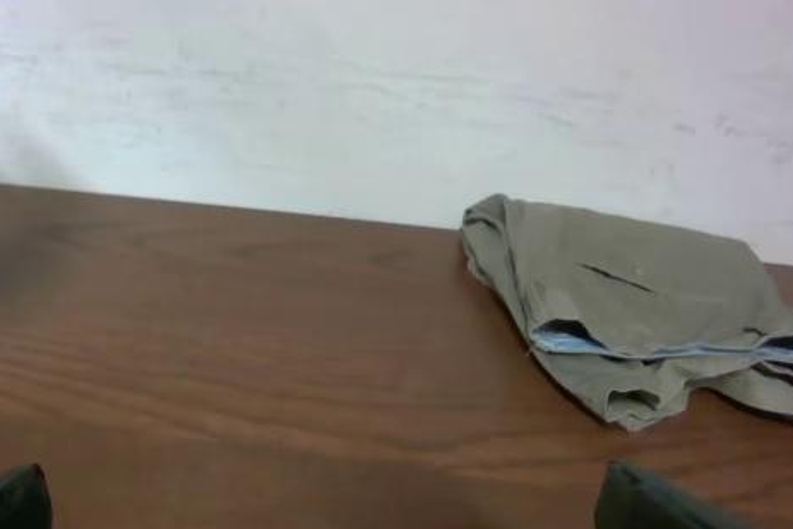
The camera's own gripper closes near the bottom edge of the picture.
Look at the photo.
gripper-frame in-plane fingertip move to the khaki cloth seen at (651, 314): Right by 258 millimeters, down by 115 millimeters.
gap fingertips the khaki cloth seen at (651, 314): 428 millimeters.
